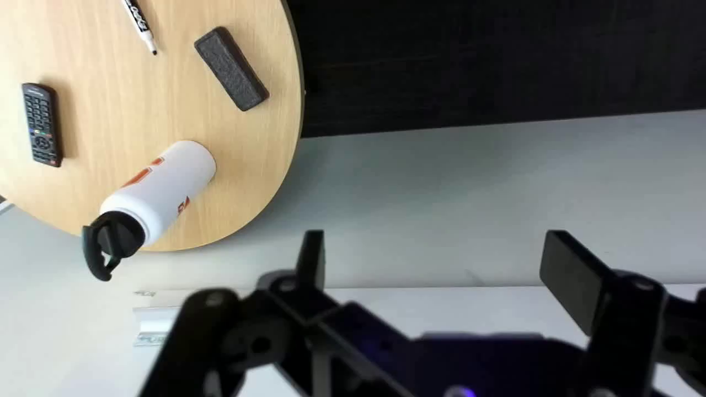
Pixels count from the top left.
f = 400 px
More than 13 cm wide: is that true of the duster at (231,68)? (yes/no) No.
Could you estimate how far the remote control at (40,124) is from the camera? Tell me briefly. Depth: 74.5 cm.
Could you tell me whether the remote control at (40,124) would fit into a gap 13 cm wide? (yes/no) Yes.
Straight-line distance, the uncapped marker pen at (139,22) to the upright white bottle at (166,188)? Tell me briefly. Best guess: 25.9 cm.
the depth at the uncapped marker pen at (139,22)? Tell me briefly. Maybe 62.6 cm.
